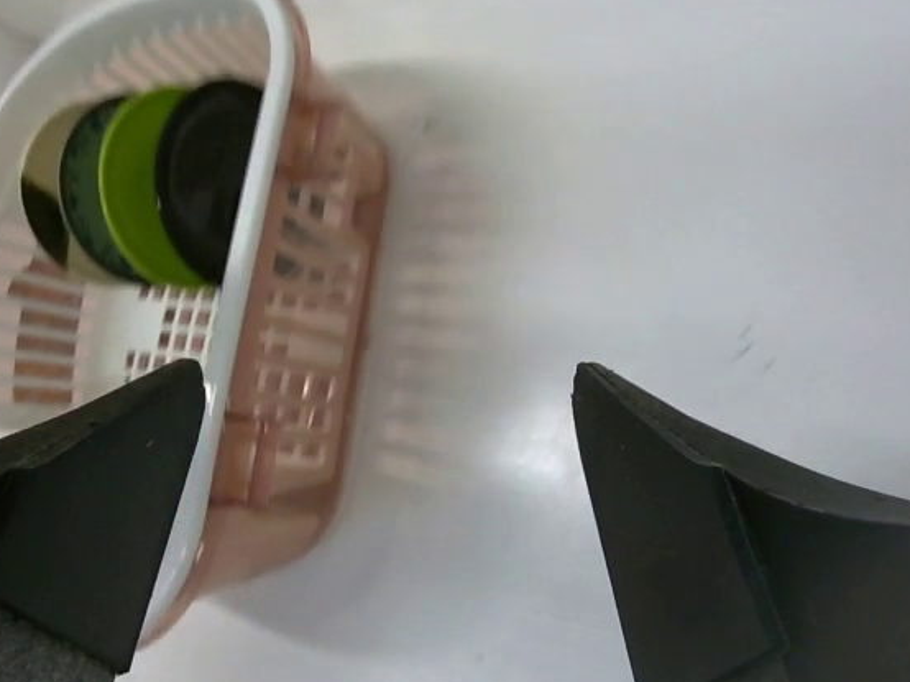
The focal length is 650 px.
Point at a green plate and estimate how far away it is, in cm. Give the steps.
Location: (135, 132)
Endpoints: (139, 97), (156, 282)
Apparent size = sqrt((156 - 139)^2 + (282 - 97)^2) = 186 px
Real size: about 12.5 cm
Depth = focal length * real size / apparent size = 650 * 12.5 / 186 = 43.7 cm
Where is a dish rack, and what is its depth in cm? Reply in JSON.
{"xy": [13, 342], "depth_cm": 52.9}
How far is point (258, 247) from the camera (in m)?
0.336
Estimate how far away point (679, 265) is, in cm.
38.6
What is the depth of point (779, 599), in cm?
6.5
